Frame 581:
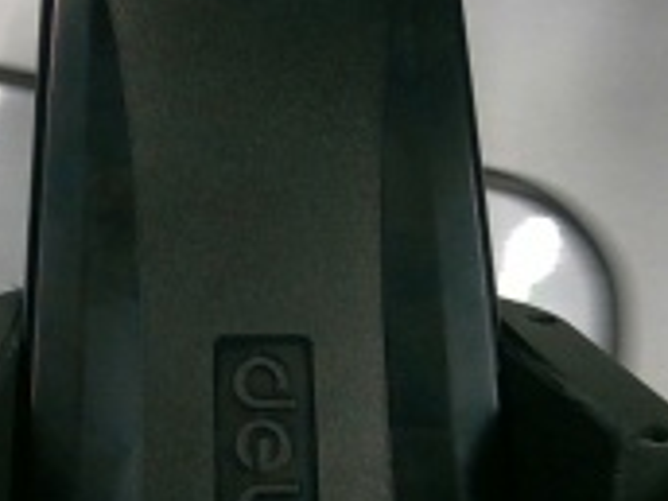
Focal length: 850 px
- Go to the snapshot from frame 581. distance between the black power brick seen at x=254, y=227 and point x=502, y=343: 2.7 centimetres.
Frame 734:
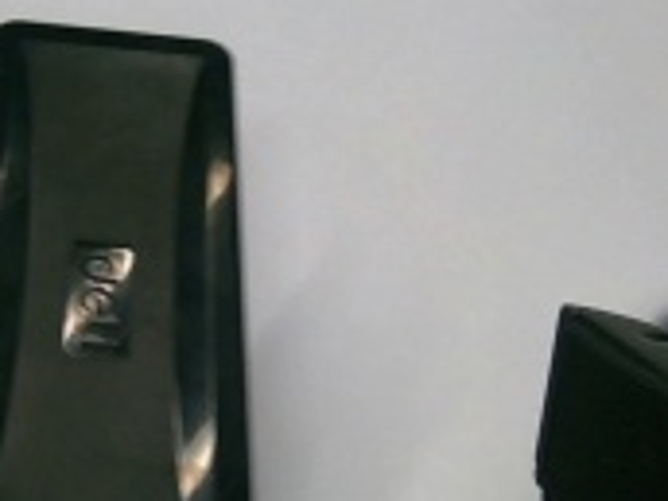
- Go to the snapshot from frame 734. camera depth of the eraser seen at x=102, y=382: 12.7 centimetres.
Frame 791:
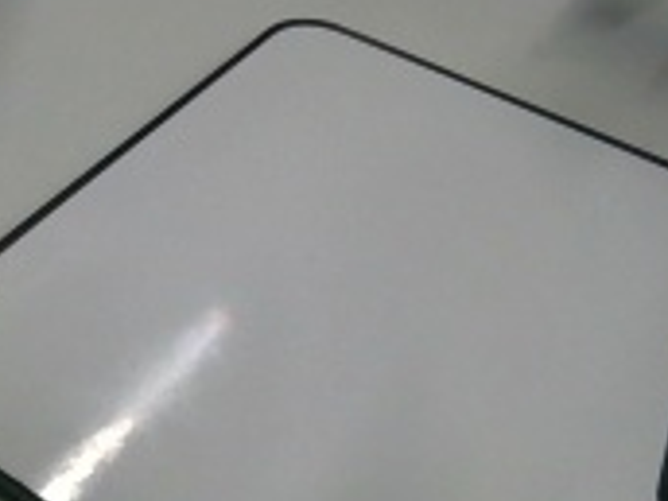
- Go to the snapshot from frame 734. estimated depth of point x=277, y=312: 17.6 centimetres.
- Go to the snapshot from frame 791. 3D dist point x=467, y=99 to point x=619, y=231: 6.7 centimetres.
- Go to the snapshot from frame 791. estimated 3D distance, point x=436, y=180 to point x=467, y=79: 6.6 centimetres.
